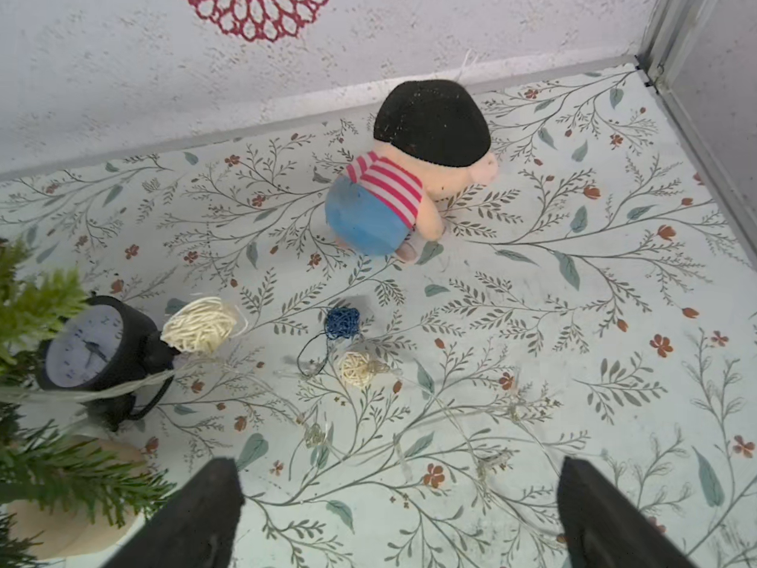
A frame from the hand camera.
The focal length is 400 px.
Estimate the straight-line distance from the gripper tips to the striped doll at x=389, y=195. Measure in centimetres. Return JSON.

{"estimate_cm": 28}

Along the gripper's pointing direction, how far is the fingertip plane from the small clock at x=94, y=351 (centimetres)? Return JSON.

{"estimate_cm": 22}

How far to the side of the end effector does the small clock at x=94, y=351 lie (centimetres)? Return JSON. Count right as positive.

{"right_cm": -27}

